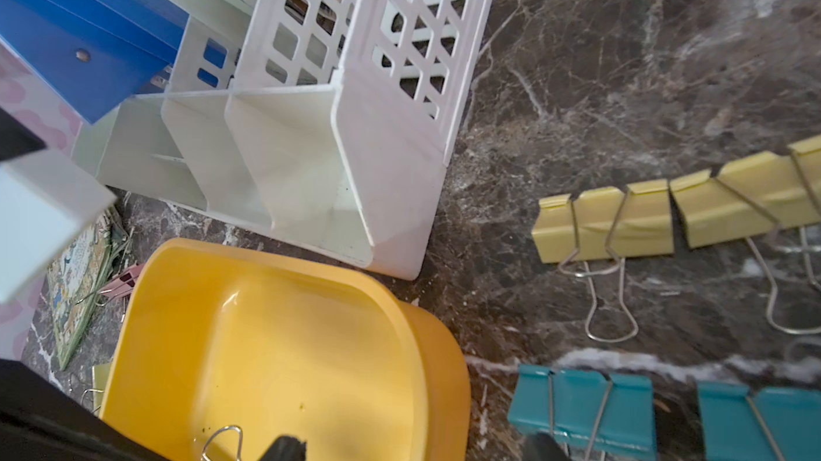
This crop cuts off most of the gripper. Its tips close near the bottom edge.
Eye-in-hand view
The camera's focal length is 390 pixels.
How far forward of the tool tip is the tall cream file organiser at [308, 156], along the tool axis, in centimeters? 17.7
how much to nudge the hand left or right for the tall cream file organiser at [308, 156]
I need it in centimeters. left: 6.4
